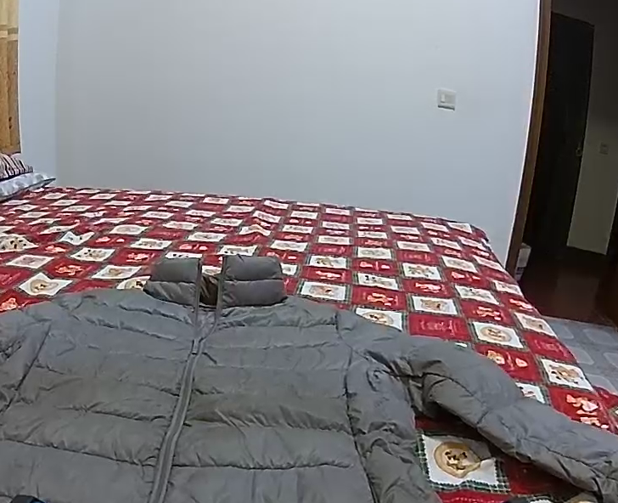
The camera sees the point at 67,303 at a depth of 0.67 m.
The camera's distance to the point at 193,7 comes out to 2.42 m.
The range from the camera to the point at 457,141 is 2.48 m.
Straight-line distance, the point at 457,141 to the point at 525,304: 1.67 m.
